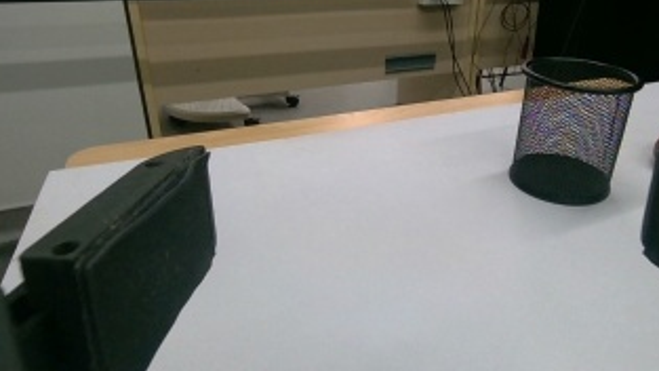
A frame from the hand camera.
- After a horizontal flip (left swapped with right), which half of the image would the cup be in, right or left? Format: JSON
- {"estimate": "left"}
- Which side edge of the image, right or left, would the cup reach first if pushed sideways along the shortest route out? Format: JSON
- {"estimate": "right"}
